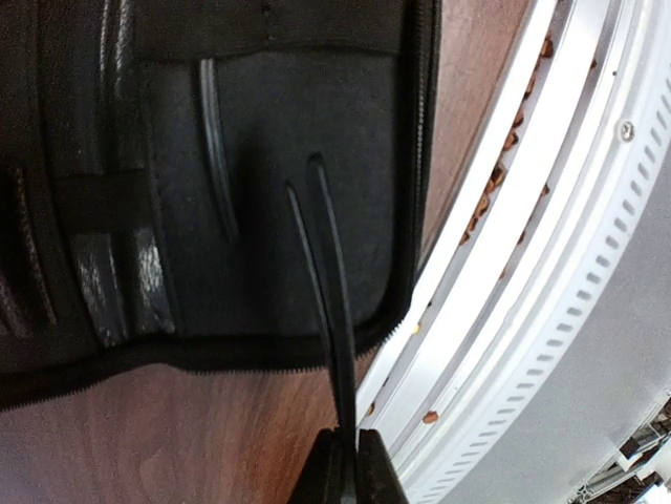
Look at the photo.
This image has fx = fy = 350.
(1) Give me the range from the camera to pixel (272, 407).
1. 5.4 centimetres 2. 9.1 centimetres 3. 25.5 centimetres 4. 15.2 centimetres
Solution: 4
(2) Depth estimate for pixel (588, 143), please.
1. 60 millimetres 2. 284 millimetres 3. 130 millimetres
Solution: 3
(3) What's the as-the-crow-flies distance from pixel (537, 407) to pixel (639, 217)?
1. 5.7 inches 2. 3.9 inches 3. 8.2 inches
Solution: 1
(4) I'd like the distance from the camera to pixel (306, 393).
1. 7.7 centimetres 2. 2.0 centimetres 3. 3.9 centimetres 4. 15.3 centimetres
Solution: 4
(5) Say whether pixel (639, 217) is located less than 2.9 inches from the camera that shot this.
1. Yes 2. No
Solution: 2
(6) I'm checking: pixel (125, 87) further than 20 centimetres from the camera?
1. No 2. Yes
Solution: 1
